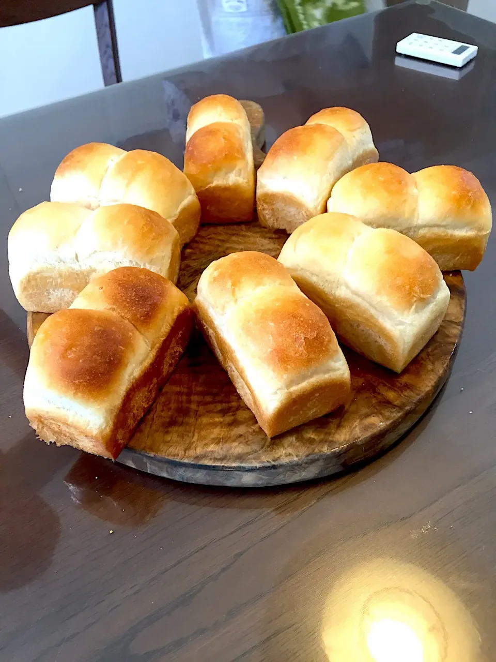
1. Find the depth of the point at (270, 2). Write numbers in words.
one thousand three hundred seventy-five millimetres
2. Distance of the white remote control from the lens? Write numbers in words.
one thousand one hundred ten millimetres
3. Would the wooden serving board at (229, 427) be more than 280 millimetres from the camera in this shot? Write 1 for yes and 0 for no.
1
